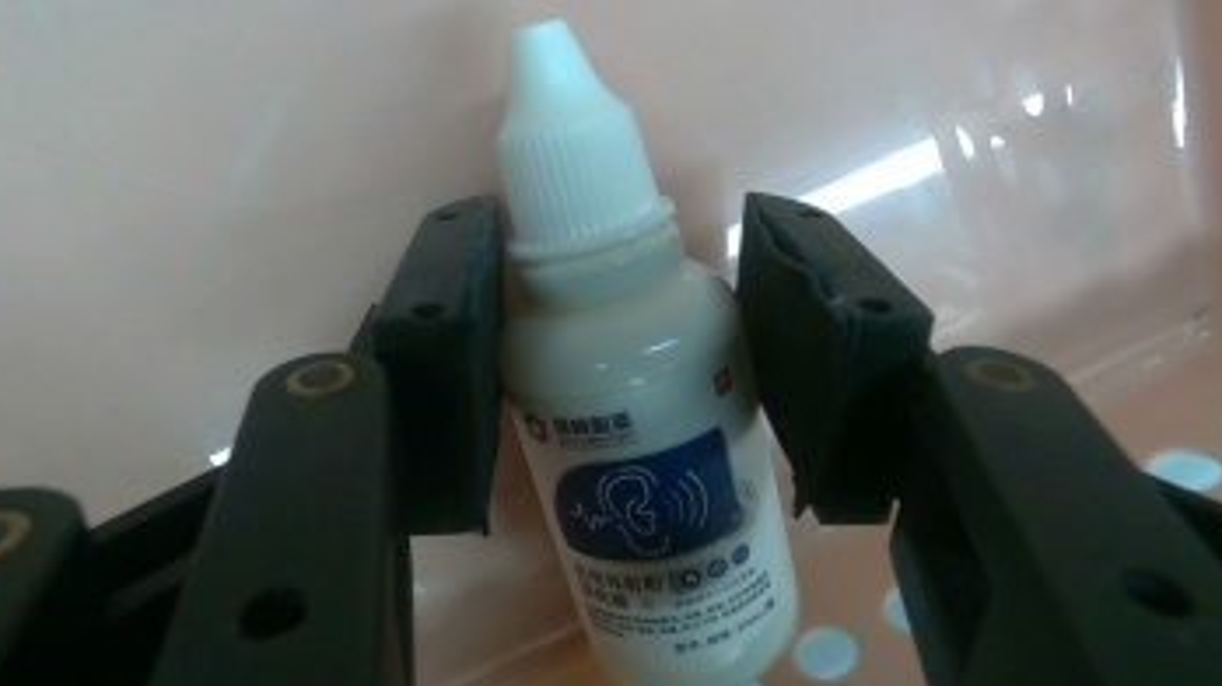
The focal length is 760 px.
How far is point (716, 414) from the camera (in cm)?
9.0
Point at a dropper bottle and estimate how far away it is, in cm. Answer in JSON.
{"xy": [639, 428], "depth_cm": 8.7}
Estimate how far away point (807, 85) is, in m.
0.106
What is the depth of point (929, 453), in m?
0.072
